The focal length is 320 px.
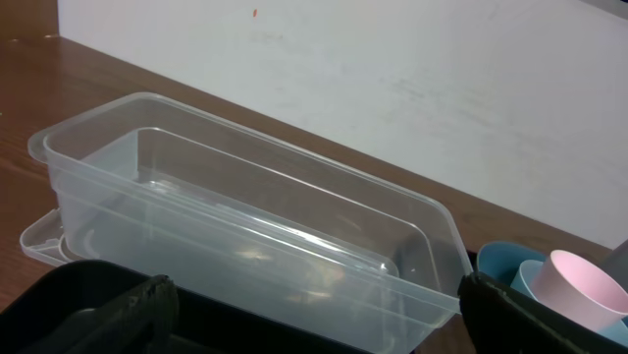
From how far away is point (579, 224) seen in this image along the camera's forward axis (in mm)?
644

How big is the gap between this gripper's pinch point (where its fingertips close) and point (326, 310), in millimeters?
160

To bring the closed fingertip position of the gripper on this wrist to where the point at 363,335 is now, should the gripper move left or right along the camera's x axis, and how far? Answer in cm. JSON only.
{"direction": "right", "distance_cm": 3.8}

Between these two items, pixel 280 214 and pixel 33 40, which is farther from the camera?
pixel 33 40

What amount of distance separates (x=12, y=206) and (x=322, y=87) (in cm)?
45.8

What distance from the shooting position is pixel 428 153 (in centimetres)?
61.8

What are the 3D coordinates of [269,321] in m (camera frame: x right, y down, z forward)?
(-0.033, 0.101, 0.224)

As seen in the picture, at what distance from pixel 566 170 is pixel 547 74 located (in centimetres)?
19.5

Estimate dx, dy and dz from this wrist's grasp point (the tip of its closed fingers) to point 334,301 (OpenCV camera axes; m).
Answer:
(0.014, 0.056, 0.137)

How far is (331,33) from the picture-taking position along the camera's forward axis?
1.782 ft

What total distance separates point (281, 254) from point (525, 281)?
0.296 metres

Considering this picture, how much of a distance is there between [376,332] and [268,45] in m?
0.497

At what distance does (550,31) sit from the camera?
1.629 ft

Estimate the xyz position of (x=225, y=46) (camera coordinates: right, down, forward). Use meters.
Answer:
(-0.166, -0.239, 0.579)

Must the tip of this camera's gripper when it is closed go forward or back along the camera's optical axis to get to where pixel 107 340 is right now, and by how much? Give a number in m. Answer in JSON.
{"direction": "back", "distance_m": 0.028}

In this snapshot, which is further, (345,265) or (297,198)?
(297,198)

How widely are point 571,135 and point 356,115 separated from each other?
1.265 ft

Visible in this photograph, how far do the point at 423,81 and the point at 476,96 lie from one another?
0.097m

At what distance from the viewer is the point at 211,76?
23.95 inches

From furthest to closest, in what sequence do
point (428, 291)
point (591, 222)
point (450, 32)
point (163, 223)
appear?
point (591, 222), point (450, 32), point (163, 223), point (428, 291)

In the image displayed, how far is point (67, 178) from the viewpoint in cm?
21.9

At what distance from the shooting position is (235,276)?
0.806ft

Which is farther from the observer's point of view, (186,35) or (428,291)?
(186,35)

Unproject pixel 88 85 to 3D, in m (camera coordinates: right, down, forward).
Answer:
(-0.364, -0.148, 0.504)

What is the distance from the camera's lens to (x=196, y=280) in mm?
258

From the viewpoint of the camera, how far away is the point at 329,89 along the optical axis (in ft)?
1.928

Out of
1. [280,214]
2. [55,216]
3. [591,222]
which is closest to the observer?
[55,216]
